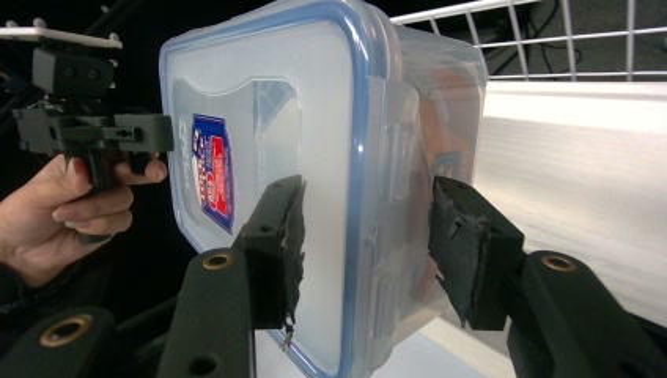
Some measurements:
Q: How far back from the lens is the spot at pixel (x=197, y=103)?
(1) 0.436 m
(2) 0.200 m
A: (2)
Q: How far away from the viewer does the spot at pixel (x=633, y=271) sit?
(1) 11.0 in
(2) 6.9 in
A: (1)
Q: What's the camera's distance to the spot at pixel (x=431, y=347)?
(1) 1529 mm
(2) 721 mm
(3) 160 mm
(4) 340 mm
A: (4)
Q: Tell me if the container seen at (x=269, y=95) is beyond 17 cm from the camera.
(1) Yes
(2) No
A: (2)
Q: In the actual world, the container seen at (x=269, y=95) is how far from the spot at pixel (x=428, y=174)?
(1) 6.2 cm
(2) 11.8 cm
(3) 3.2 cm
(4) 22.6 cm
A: (1)
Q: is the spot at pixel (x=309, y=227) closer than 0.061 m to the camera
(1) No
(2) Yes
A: (1)
